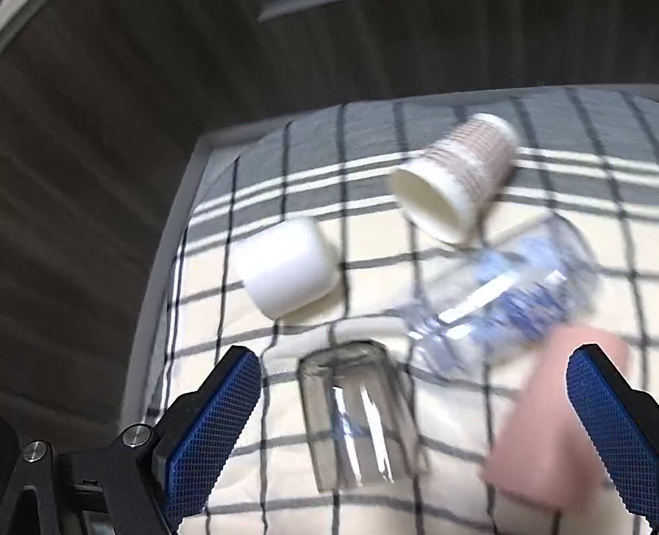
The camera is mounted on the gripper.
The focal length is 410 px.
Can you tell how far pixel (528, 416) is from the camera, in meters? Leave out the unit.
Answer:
0.198
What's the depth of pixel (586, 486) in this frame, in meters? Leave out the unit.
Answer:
0.163
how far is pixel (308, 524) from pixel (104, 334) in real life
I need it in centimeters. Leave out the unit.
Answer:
79.7
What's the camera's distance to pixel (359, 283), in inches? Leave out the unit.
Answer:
13.3
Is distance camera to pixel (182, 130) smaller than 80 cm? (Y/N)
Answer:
N
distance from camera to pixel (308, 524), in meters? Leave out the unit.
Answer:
0.271
